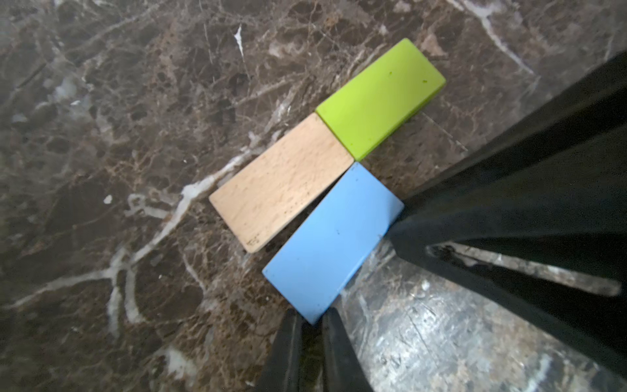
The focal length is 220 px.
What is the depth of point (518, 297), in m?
0.069
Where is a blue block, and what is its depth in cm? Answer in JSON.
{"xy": [318, 259], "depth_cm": 8.9}
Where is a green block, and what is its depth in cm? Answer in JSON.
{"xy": [369, 108], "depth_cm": 10.2}
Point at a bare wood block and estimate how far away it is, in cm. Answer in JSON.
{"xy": [275, 187], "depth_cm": 9.4}
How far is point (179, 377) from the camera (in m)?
0.093
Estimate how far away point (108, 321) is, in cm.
9.5
